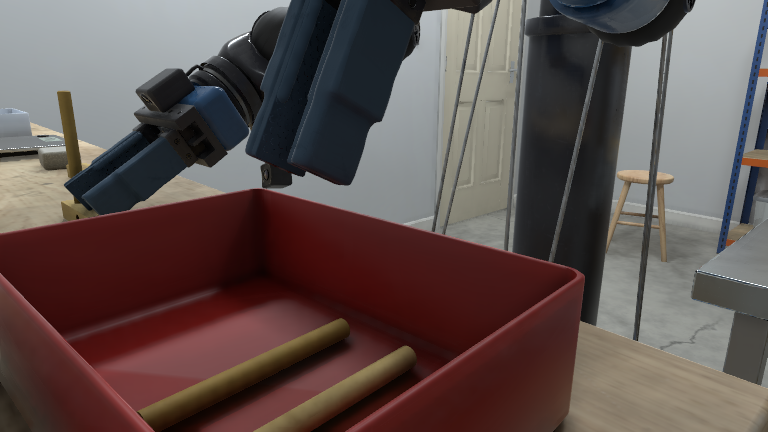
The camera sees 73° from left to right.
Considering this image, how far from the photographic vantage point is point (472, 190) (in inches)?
141.93

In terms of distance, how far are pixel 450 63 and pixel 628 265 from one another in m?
1.565

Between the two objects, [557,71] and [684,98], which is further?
[684,98]

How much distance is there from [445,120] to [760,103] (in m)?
1.876

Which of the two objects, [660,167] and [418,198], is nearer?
[418,198]

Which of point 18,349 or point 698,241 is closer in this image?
point 18,349

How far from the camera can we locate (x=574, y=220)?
88.9 centimetres

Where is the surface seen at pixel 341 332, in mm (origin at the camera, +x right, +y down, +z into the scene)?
(-20, 55, 245)

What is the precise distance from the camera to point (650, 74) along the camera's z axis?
3.510 m

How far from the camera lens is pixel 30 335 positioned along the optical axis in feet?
0.510

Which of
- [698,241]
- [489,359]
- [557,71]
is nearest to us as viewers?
[489,359]

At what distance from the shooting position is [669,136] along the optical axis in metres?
3.491

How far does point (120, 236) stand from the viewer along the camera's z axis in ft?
0.869

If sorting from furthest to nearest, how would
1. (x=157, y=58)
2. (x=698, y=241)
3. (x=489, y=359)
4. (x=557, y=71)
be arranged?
1. (x=698, y=241)
2. (x=157, y=58)
3. (x=557, y=71)
4. (x=489, y=359)

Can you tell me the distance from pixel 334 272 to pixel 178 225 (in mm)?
91

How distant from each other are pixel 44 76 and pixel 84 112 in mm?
166

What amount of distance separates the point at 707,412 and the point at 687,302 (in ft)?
8.172

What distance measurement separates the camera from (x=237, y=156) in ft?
7.674

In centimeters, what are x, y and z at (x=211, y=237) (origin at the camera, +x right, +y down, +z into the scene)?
(-10.1, 1.3, 30.3)

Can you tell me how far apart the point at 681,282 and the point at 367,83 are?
281.7 cm

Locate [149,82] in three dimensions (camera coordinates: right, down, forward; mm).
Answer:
(-195, -111, 430)

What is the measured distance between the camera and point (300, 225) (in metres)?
0.299

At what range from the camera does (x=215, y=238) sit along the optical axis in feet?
1.002
